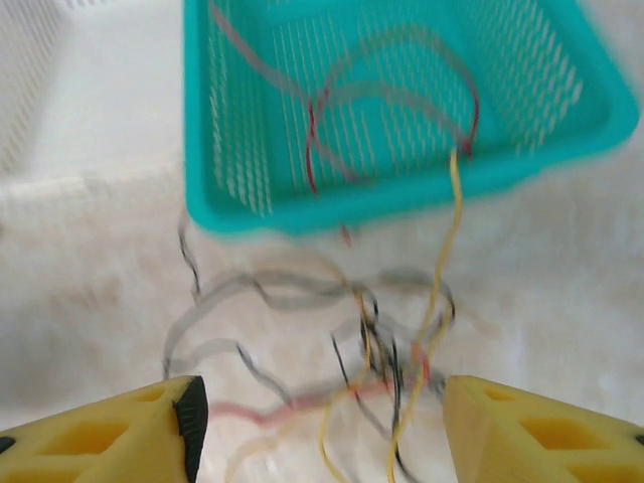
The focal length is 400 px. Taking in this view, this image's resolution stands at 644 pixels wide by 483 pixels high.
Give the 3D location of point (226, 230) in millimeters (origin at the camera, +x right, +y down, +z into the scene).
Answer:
(-56, -9, 232)

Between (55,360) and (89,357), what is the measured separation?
0.107ft

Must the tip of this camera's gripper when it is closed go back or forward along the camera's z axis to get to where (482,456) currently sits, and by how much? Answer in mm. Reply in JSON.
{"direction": "back", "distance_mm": 21}

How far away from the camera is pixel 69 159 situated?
42.2 cm

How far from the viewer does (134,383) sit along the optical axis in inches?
12.49

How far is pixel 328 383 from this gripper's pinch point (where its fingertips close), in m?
0.206

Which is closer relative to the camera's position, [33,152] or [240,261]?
[240,261]

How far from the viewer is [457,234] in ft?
1.021

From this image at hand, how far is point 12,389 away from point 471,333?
381 millimetres

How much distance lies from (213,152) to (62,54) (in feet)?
1.225

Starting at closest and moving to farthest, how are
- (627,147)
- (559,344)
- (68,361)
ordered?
(559,344) → (627,147) → (68,361)

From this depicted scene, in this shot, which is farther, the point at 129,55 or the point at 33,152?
the point at 129,55

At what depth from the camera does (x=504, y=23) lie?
0.298 m

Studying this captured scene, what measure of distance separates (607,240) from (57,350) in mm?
453

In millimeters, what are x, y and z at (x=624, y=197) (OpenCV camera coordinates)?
(229, -36, 296)

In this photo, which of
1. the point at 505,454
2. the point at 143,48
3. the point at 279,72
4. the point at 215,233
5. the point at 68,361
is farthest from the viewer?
the point at 143,48

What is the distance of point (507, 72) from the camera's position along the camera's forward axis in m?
0.304

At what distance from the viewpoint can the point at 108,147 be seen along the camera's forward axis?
1.368 feet

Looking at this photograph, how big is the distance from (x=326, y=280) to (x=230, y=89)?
0.583 feet

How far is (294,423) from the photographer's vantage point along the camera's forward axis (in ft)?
0.928

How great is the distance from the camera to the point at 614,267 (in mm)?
280

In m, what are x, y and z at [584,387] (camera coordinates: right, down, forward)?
(0.171, 0.093, 0.256)

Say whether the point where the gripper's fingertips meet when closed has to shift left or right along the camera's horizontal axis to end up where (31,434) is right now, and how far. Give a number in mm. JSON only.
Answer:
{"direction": "left", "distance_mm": 49}

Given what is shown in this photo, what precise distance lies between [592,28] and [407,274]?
0.193m

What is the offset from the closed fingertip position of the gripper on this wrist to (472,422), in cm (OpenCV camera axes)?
(2.9, -0.1, -1.6)

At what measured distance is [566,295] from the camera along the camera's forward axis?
279 millimetres
